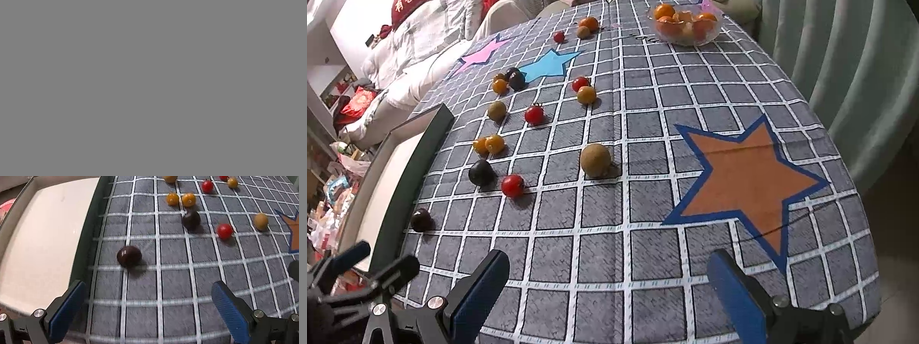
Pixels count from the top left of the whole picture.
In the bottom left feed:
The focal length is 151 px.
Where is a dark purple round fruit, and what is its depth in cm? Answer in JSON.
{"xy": [129, 256], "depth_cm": 16.6}
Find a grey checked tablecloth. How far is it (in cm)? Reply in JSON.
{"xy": [171, 303], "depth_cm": 15.1}
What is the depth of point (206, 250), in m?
0.185
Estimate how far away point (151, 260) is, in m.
0.181
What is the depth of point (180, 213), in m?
0.221
